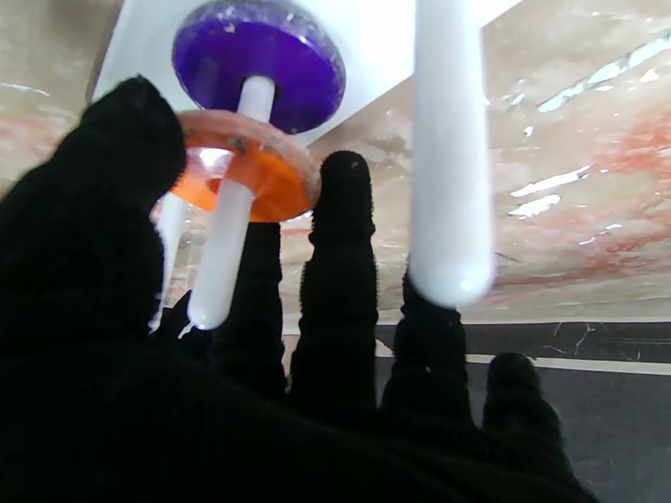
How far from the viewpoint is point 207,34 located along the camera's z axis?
0.374 feet

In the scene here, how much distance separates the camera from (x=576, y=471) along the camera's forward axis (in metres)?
0.442

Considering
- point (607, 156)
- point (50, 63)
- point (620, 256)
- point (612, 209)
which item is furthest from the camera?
point (620, 256)

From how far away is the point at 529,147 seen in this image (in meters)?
0.188

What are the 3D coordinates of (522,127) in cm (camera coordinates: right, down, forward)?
(8.3, -5.5, 17.3)

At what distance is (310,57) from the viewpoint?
0.392 feet

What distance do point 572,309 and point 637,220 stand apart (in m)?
0.281

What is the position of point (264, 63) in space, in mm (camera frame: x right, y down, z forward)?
(-23, -61, 121)

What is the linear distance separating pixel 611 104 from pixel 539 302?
370 millimetres

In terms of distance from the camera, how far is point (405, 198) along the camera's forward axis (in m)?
0.242

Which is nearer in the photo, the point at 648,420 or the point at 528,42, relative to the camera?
the point at 528,42

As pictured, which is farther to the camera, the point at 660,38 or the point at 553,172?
the point at 553,172

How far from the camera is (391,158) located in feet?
0.660

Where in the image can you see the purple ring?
(260, 64)

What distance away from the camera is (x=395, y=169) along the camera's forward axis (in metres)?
0.210

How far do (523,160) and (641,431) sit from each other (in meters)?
0.400

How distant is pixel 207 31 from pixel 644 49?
0.475 ft

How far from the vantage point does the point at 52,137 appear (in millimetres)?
196
